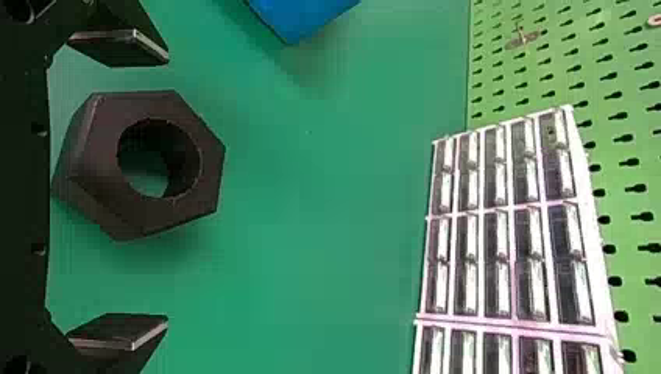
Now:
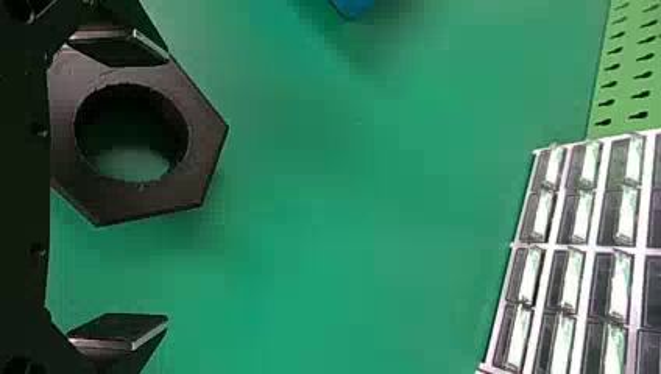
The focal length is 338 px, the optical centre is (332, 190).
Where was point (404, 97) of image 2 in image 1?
[336, 107]
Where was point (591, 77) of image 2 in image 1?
[464, 81]
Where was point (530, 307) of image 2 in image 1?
[446, 262]
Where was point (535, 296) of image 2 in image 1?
[448, 254]
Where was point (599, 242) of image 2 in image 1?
[485, 206]
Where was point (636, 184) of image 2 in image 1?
[503, 161]
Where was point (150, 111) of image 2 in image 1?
[150, 138]
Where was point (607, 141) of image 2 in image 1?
[481, 130]
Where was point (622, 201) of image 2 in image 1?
[496, 174]
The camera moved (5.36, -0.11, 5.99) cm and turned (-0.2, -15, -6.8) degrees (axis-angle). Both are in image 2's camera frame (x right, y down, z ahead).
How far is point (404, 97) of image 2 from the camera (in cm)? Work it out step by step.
Same point in image 1: (336, 107)
Lens distortion: small
Corrected for the turn = (336, 107) rotated by (0.2, 15, 6.8) degrees = (437, 109)
Disparity in x = 437 - 404 = 33 px
Pixels from centre = 437 - 332 = 105 px
Depth = (focal length * move right - pixels from centre * move ahead) / disparity = (338 * 5.36 - 105 * 5.99) / 33 = (1811.68 - 628.95) / 33 = 1182.73 / 33 = 35.8 cm
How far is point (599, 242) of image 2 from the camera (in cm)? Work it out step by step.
Same point in image 1: (485, 206)
Lens distortion: small
Corrected for the turn = (485, 206) rotated by (0.2, 15, 6.8) degrees = (605, 235)
Disparity in y = 235 - 242 = -7 px, too small to triangulate
Estimated depth ~ 37.9 cm
